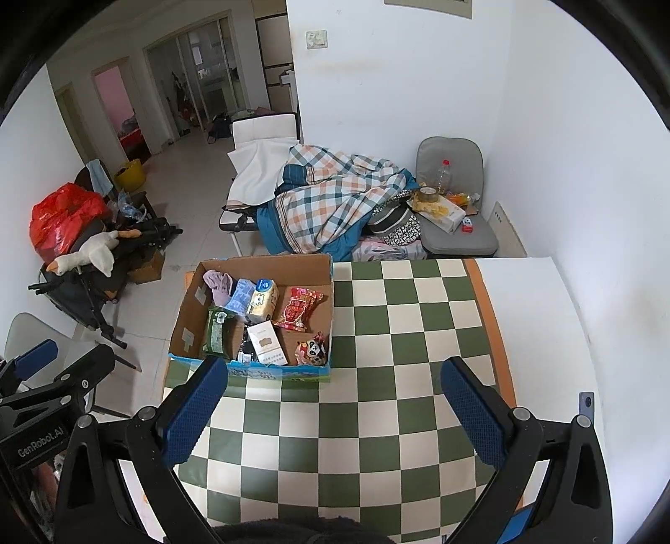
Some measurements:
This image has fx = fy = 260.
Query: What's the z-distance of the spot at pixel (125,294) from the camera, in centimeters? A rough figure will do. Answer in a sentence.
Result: The distance from the camera to the spot at pixel (125,294) is 161 centimeters.
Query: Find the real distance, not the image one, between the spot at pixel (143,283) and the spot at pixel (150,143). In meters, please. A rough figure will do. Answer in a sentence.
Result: The 3D distance between the spot at pixel (143,283) and the spot at pixel (150,143) comes to 3.42 meters.
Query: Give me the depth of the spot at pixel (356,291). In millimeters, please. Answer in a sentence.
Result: Looking through the camera, the spot at pixel (356,291) is about 641 millimeters away.
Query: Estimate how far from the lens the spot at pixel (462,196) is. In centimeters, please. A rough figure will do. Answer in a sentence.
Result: Relative to the camera, the spot at pixel (462,196) sits at a depth of 119 centimeters.
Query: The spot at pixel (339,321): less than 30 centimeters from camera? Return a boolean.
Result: False
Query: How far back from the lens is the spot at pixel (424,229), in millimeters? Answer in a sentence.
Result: The spot at pixel (424,229) is at a depth of 1166 millimeters.
